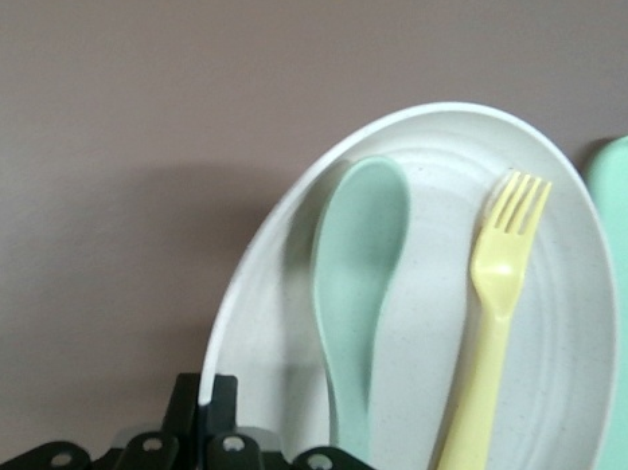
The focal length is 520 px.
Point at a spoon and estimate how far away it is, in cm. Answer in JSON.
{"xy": [361, 232], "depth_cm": 16.1}
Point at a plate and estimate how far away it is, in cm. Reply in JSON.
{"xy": [456, 149], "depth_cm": 18.1}
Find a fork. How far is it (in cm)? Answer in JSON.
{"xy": [500, 253], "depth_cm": 19.6}
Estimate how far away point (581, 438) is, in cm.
21.1
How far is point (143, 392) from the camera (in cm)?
29.3
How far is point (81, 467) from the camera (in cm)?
11.0
